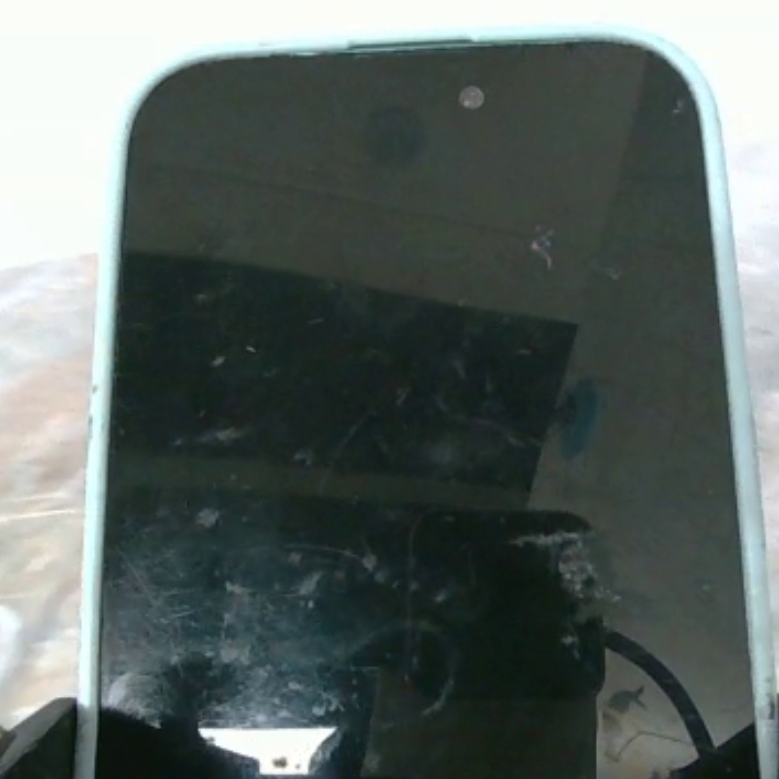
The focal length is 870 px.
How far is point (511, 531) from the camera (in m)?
0.092
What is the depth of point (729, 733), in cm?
8.7
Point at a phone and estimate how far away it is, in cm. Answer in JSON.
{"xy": [428, 632], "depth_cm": 9.0}
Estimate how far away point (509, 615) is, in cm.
9.0
